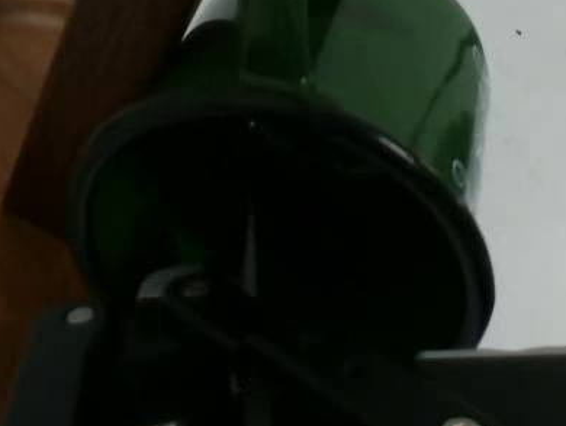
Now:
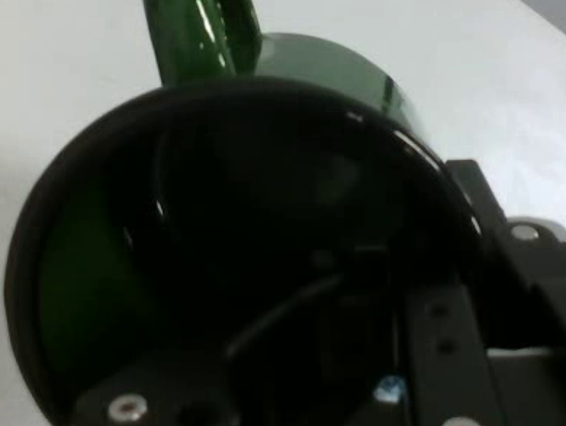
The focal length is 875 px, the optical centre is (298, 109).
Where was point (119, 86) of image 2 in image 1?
hidden
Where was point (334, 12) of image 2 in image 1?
out of view
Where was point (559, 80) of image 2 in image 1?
out of view
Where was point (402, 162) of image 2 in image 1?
moved
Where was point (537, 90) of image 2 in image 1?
out of view
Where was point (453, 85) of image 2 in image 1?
out of view
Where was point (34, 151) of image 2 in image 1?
hidden
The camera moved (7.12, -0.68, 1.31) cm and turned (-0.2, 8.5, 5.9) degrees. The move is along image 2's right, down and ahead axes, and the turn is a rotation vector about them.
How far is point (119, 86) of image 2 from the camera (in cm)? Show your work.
Match in image 1: hidden, so can't triangulate
Depth ≈ 37.4 cm
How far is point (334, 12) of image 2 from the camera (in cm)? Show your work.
Match in image 1: out of view, so can't triangulate
Depth ≈ 48.0 cm
